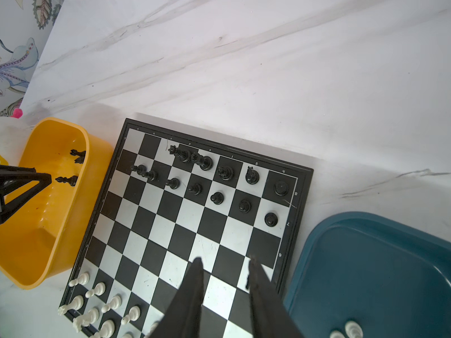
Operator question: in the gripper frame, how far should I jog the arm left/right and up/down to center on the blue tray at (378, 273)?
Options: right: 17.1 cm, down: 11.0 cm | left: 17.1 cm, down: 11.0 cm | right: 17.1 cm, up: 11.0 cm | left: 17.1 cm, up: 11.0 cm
right: 17.1 cm, down: 11.0 cm
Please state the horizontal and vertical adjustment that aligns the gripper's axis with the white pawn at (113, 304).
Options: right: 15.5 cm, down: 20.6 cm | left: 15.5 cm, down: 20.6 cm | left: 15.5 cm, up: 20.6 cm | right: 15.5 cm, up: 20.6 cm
left: 15.5 cm, down: 20.6 cm
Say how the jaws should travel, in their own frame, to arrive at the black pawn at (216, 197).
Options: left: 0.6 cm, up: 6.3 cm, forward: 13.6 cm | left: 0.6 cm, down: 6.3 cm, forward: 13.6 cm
left: 0.6 cm, down: 6.3 cm, forward: 13.6 cm
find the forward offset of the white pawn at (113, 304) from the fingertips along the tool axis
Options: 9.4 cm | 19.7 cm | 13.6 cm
9.4 cm
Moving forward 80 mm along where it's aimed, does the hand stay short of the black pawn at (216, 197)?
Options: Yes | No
Yes
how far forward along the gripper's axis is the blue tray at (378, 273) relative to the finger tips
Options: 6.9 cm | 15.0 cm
6.9 cm
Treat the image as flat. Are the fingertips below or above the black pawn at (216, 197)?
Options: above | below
below
